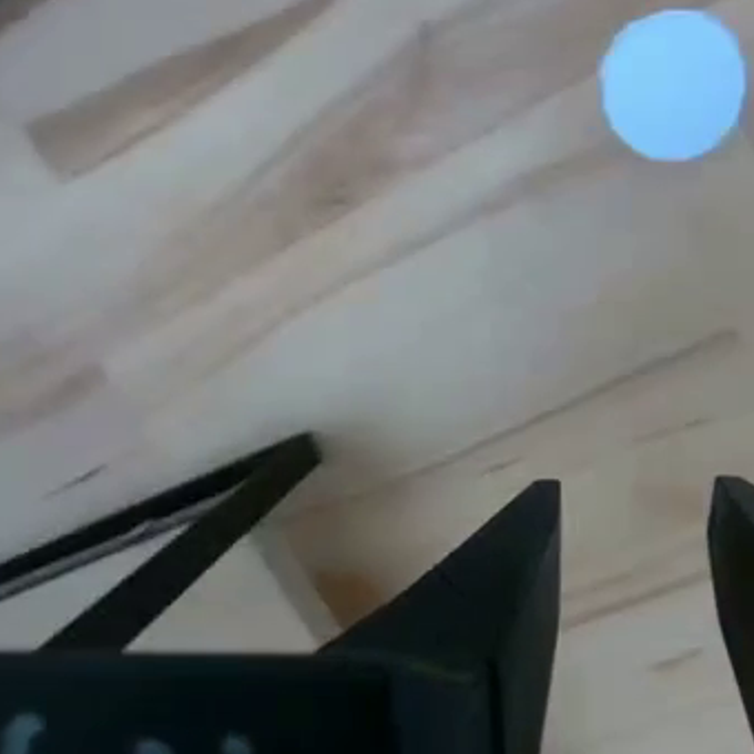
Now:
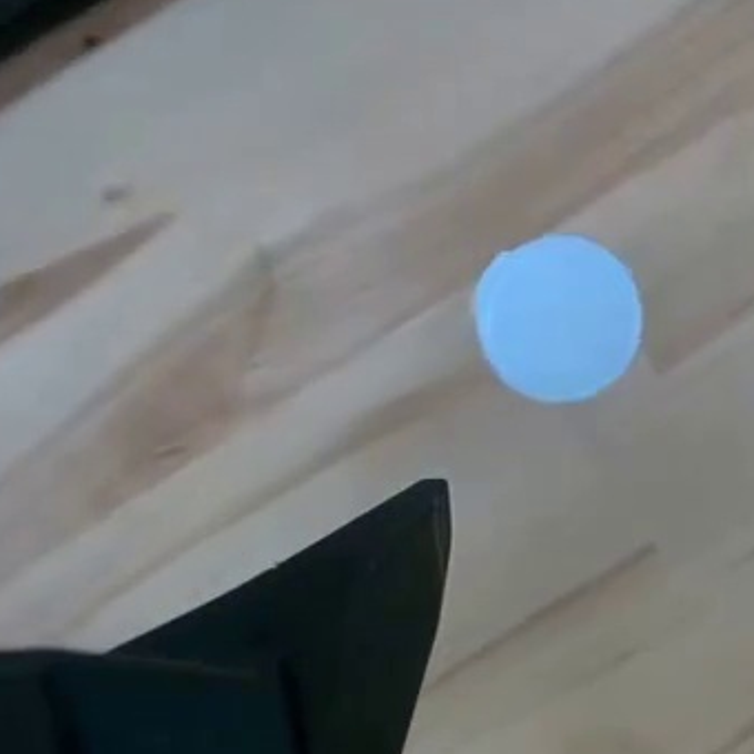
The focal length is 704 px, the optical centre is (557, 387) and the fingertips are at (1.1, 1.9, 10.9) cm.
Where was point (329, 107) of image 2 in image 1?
out of view
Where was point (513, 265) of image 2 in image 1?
[638, 37]
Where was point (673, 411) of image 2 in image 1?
out of view
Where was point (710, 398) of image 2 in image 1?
out of view
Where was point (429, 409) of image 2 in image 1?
[555, 182]
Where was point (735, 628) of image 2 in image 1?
out of view
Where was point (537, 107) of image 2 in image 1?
out of view
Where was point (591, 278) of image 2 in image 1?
[702, 51]
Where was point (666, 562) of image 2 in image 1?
[744, 347]
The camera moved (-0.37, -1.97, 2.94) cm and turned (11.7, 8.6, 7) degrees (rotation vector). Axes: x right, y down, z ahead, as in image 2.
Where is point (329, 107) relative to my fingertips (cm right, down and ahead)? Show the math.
In image 1: out of view, so can't triangulate
Estimated depth ≈ 16.6 cm
Right of the camera = (x - centre x) · depth / focal length = (329 - 557) · 16.6 / 704 = -5.4 cm
Down from the camera = (y - centre y) · depth / focal length = (107 - 387) · 16.6 / 704 = -6.6 cm
From the fingertips = (right, down, depth) - fingertips = (-5.4, -6.6, 16.6) - (1.1, 1.9, 10.9) = (-6.5, -8.5, 5.7) cm
Between the fingers? no
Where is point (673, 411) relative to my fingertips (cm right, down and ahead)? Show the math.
In image 1: out of view, so can't triangulate
Estimated depth ≈ 17.8 cm
Right of the camera = (x - centre x) · depth / focal length = (673 - 557) · 17.8 / 704 = 2.9 cm
Down from the camera = (y - centre y) · depth / focal length = (411 - 387) · 17.8 / 704 = 0.6 cm
From the fingertips = (right, down, depth) - fingertips = (2.9, 0.6, 17.8) - (1.1, 1.9, 10.9) = (1.8, -1.3, 6.9) cm
Between the fingers? no
